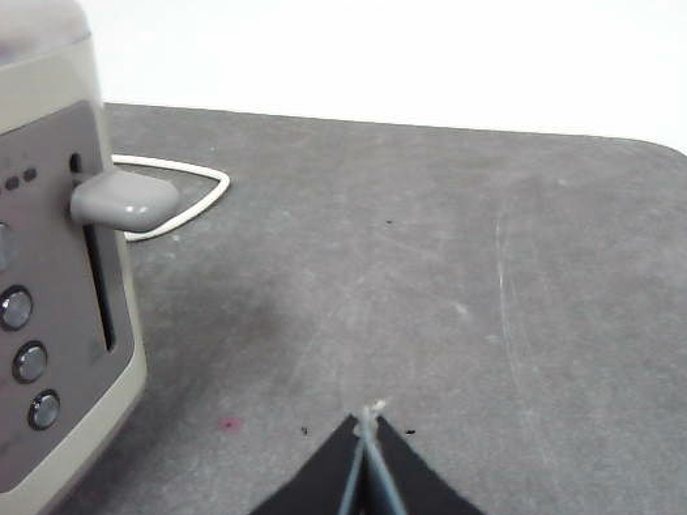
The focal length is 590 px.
The forward offset of the grey lever button at (x=124, y=201) from the gripper's fingertips along the approach axis is 2.9 in.
Projected onto the approach axis, the distance from the fingertips to the toaster comes to 2.4 in.
Lining up the fingers on the grey lever button at (x=124, y=201) means moving them 3.1 in to the left and 1.5 in up.
